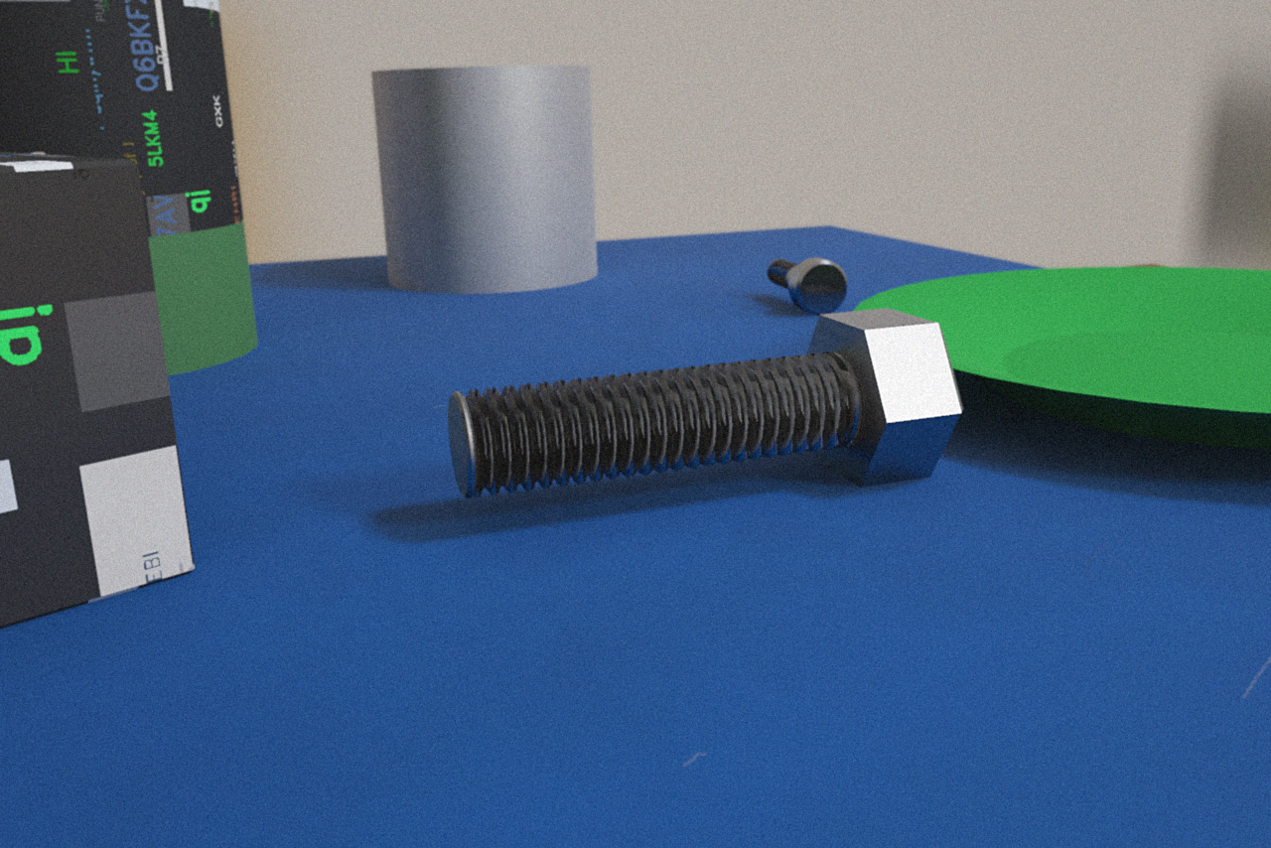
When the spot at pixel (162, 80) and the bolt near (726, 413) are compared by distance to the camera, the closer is the bolt near (726, 413).
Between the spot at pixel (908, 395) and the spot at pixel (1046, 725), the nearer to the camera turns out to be the spot at pixel (1046, 725).
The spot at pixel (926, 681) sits 151 millimetres from the camera.
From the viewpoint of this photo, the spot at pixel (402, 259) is 471 millimetres away.
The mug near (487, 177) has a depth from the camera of 447 millimetres.
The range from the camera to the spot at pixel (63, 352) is 171 millimetres.
